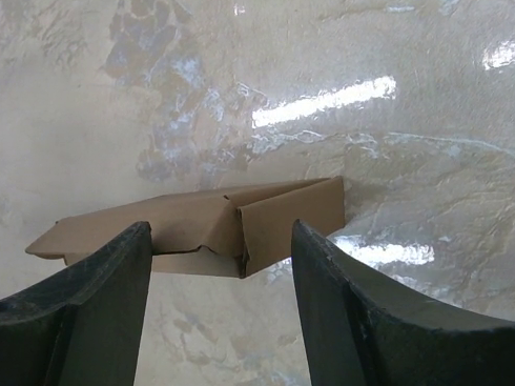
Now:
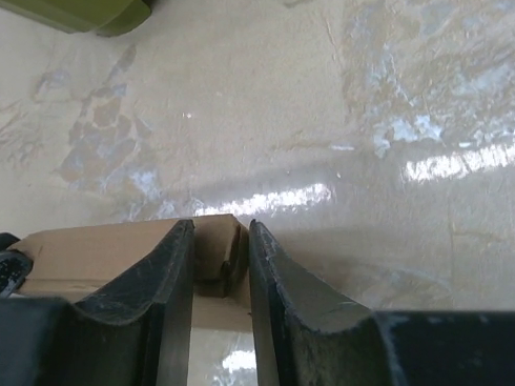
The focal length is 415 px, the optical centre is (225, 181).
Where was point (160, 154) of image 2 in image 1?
[201, 38]
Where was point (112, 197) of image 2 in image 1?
[158, 89]
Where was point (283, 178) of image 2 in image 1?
[332, 51]
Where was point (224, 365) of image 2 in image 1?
hidden
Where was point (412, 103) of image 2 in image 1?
out of view
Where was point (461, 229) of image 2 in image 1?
out of view
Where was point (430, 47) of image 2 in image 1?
out of view
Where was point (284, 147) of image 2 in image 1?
[333, 16]
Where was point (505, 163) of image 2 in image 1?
out of view
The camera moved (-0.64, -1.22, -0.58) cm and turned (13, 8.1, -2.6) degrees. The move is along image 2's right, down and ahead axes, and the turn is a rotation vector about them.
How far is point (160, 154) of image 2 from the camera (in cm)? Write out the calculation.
Same point in image 1: (201, 38)
Lens distortion: small
Without the rotation = (201, 38) rotated by (-13, -8.1, 2.6) degrees = (148, 134)
Shift in y = 134 − 154 = -20 px
Pixels from centre = 134 − 181 = -47 px
Depth = (focal length × move down − pixels from centre × move ahead) / shift = (415 × (-1.22) − (-47) × (-0.58)) / (-20) = (-506.3 − 27.26) / (-20) = -533.56 / (-20) = 26.7 cm
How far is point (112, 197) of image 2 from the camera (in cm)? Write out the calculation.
Same point in image 1: (158, 89)
Lens distortion: small
Without the rotation = (158, 89) rotated by (-13, -8.1, 2.6) degrees = (100, 179)
Shift in y = 179 − 197 = -18 px
Pixels from centre = 179 − 181 = -2 px
Depth = (focal length × move down − pixels from centre × move ahead) / shift = (415 × (-1.22) − (-2) × (-0.58)) / (-18) = (-506.3 − 1.16) / (-18) = -507.46 / (-18) = 28.2 cm
